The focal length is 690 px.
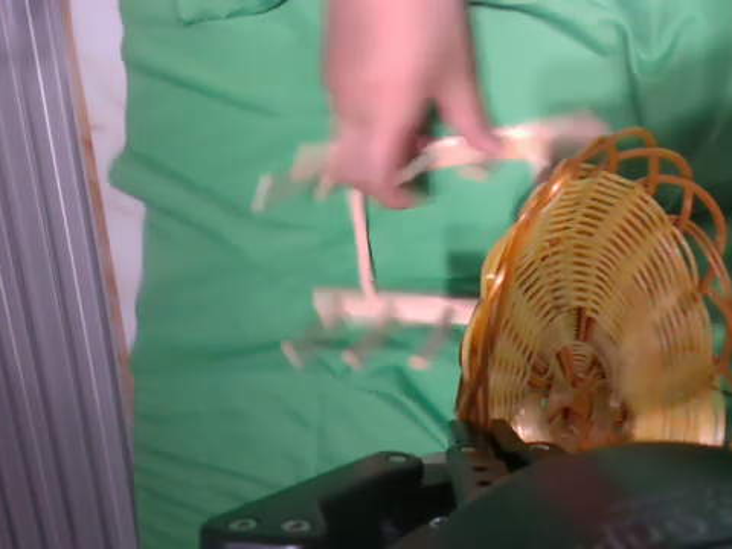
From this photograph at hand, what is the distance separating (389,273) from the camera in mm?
515

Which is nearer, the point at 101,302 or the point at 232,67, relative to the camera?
the point at 232,67

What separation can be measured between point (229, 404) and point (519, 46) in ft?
1.239

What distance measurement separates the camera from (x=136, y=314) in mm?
612

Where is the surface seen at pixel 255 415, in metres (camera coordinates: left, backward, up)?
(0.097, -0.602, -0.123)

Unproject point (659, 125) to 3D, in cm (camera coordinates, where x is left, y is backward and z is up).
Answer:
(-17.8, -42.1, 9.0)

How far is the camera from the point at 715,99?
1.333 ft

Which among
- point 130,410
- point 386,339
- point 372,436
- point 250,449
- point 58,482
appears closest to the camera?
point 386,339

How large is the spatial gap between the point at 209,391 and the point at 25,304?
206 millimetres

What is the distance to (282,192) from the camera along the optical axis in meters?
0.523

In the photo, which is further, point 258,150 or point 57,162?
point 57,162

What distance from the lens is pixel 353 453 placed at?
22.80 inches

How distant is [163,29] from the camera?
0.510 meters

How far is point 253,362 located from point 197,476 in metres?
0.147

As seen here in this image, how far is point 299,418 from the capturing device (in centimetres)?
58.7

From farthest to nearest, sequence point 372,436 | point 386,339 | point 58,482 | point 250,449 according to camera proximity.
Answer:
point 58,482, point 250,449, point 372,436, point 386,339

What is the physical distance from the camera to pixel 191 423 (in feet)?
2.062

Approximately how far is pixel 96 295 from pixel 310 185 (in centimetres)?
24.5

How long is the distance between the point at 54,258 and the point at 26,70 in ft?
0.535

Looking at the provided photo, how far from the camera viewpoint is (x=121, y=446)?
2.223 feet

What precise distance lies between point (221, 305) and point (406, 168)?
0.670 ft

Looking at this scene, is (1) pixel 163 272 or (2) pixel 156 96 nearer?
(2) pixel 156 96

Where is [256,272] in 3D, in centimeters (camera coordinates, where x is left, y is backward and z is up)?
(8.8, -55.3, 0.2)
